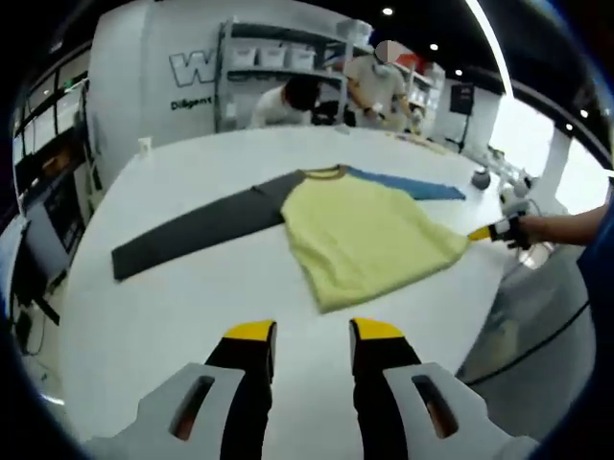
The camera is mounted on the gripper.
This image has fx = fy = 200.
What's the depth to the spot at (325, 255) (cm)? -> roughly 28.4 cm
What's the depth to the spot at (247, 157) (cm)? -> roughly 61.2 cm
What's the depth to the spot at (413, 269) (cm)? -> roughly 28.2 cm
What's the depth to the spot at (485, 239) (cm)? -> roughly 38.7 cm
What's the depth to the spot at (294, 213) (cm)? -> roughly 36.7 cm
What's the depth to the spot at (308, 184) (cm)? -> roughly 47.2 cm
